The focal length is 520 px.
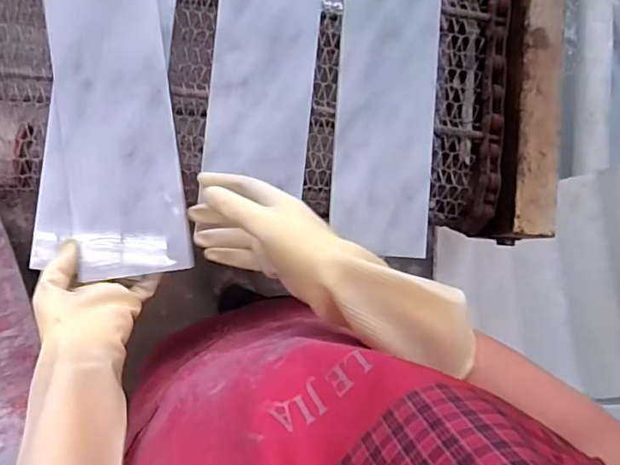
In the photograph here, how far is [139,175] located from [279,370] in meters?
0.255

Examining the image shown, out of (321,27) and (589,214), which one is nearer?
(321,27)

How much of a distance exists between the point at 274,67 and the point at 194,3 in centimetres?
11.0

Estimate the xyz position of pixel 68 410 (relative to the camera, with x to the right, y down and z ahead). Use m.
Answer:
(-0.182, 0.135, 0.376)

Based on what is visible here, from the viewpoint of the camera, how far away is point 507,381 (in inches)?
14.96

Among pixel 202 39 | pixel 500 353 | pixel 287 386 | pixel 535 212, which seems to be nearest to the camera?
pixel 287 386

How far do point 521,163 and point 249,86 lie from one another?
321 mm

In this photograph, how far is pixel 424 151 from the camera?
58.4 cm

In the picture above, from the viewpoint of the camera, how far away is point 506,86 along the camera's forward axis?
0.623 meters

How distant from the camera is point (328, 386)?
31.4 cm

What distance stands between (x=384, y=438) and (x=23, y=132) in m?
0.450

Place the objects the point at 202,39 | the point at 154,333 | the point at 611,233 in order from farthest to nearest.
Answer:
the point at 611,233, the point at 154,333, the point at 202,39

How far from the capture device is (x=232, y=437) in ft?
1.028

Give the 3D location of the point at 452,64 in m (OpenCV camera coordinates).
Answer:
(0.158, -0.190, 0.619)

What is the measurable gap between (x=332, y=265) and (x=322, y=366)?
0.087 m

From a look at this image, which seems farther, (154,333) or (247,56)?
(154,333)

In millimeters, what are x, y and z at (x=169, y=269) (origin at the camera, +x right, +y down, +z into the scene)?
(-138, 36, 501)

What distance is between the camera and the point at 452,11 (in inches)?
24.44

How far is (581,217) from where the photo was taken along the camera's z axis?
1.553 m

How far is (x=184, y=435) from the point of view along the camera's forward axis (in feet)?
1.176

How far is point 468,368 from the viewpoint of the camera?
1.274 feet

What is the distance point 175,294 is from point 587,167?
4.072 feet

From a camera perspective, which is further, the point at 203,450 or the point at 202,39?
the point at 202,39
